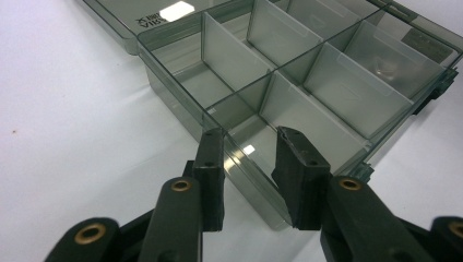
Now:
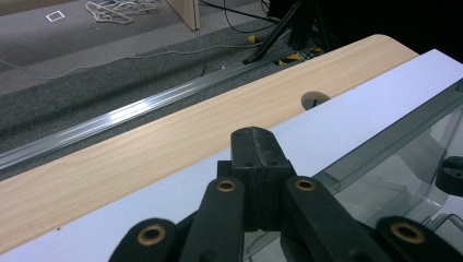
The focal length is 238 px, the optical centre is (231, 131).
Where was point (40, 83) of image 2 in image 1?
out of view
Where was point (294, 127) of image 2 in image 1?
out of view
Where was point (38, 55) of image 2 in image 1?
out of view
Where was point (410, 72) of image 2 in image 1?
out of view
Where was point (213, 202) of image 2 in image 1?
on the gripper
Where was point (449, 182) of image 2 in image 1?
moved
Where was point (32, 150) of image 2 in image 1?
out of view
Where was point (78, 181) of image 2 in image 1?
out of view
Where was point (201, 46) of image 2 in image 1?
out of view
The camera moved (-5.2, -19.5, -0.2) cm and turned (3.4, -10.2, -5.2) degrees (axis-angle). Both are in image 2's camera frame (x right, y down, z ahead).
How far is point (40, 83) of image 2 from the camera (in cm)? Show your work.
Match in image 1: out of view, so can't triangulate
Estimated depth ≈ 127.1 cm
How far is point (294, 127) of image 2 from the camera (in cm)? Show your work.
Match in image 1: out of view, so can't triangulate
Estimated depth ≈ 30.2 cm
